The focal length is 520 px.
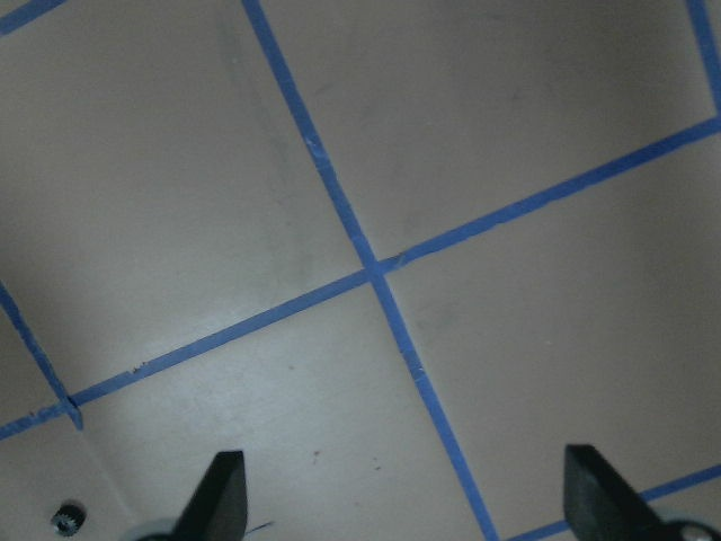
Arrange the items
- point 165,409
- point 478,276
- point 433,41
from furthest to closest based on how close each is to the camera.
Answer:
point 165,409, point 478,276, point 433,41

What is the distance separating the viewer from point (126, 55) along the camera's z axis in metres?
0.325

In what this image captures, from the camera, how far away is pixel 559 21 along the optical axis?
31.3cm

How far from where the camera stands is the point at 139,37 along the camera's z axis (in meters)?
0.323

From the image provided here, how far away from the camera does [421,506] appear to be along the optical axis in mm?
396

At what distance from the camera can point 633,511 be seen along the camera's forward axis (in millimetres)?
111

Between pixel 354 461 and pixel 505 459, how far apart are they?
111 millimetres

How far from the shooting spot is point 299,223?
347 millimetres

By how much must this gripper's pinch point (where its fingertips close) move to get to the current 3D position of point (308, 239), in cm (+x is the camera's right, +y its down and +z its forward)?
(-4.8, -7.8, 19.0)

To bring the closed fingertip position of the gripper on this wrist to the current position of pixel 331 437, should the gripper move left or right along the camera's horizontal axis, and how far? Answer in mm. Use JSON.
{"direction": "left", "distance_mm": 35}

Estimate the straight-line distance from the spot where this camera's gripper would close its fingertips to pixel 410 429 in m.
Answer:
0.230

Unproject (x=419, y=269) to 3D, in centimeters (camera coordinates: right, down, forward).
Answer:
(3.8, 0.0, 35.2)

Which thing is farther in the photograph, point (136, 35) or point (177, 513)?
point (177, 513)

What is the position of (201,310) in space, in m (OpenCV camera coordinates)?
(-0.112, 0.028, 0.364)

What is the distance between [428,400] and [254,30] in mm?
271

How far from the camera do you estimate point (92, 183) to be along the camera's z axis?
34.5 cm

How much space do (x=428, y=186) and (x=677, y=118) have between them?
0.159 m

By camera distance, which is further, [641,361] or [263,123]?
[641,361]

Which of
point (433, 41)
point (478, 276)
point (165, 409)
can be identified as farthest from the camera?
point (165, 409)

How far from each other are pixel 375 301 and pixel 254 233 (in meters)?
0.094

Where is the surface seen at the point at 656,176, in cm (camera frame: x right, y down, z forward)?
(18.7, -6.0, 33.3)

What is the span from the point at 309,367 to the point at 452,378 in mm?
101

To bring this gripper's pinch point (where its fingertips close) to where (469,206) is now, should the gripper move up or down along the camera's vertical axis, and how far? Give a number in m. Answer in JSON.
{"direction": "up", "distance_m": 0.099}

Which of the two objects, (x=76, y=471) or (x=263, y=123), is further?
(x=76, y=471)

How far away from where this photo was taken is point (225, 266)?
356mm

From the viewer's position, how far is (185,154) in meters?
0.339

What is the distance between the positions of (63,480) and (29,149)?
24.8cm
